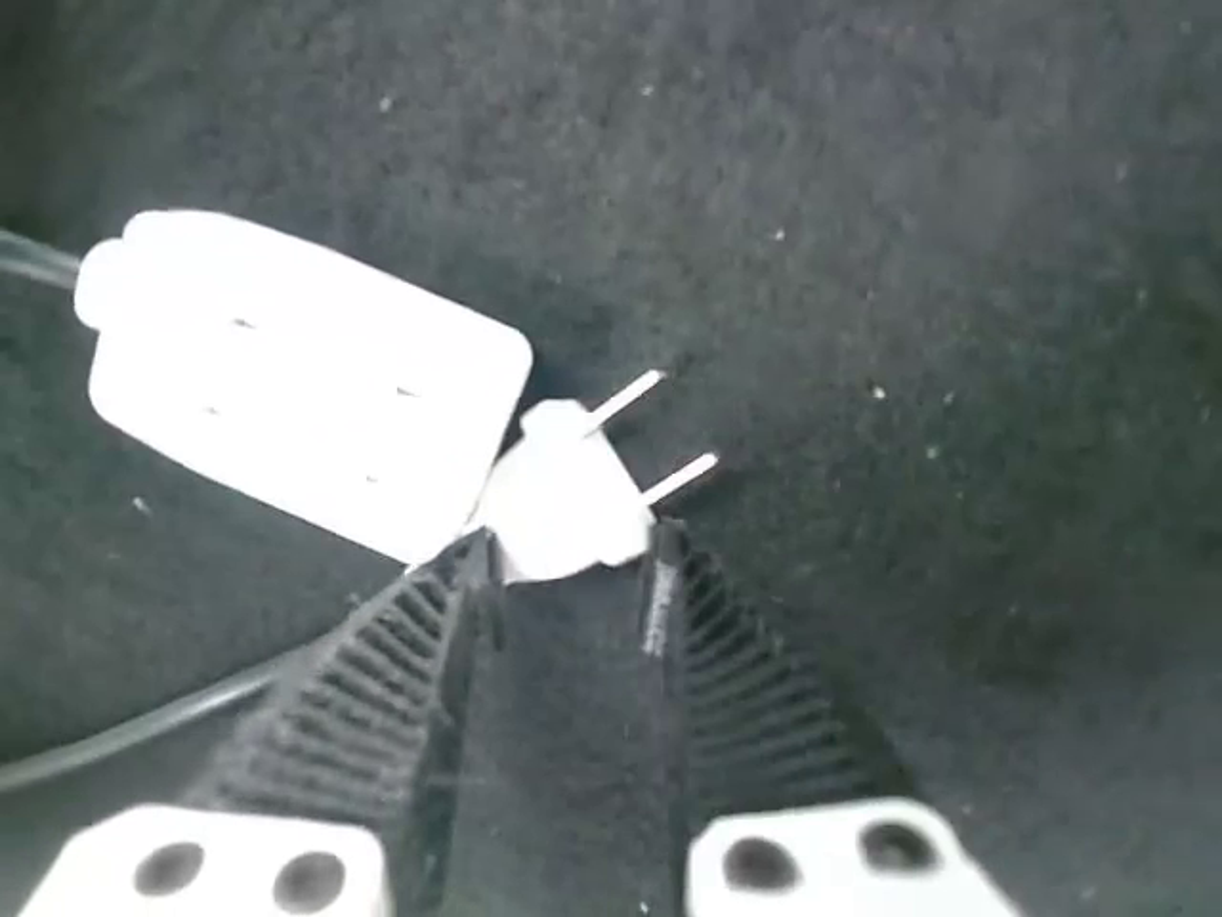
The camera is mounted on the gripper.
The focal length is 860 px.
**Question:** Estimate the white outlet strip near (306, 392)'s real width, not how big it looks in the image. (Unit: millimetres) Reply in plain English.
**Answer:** In reality, the white outlet strip near (306, 392) is 34mm wide.

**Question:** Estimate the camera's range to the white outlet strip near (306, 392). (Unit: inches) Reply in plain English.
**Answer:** The white outlet strip near (306, 392) is at a depth of 4.3in.

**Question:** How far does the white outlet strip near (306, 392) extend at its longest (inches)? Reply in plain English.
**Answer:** At its longest, the white outlet strip near (306, 392) measures roughly 2.2in.

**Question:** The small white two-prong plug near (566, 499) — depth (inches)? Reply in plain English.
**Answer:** The estimated depth of the small white two-prong plug near (566, 499) from the camera is 4.6in.

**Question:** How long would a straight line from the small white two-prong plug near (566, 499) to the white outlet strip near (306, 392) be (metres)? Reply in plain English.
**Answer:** The small white two-prong plug near (566, 499) and the white outlet strip near (306, 392) sit about 0.036m from each other.

